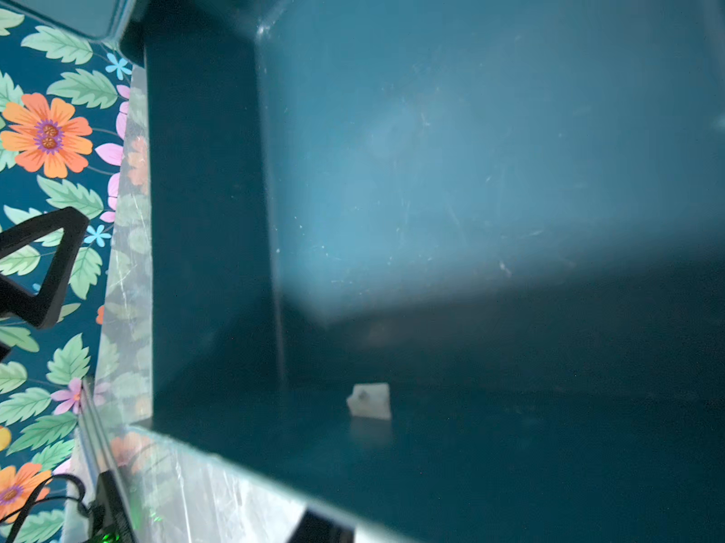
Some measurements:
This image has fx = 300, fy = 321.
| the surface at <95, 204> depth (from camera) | 49.3 centimetres |
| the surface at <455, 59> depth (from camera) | 9.4 centimetres |
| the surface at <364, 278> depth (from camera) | 11.4 centimetres |
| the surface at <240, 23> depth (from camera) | 14.8 centimetres |
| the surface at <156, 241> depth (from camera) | 11.9 centimetres |
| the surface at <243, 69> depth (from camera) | 14.9 centimetres |
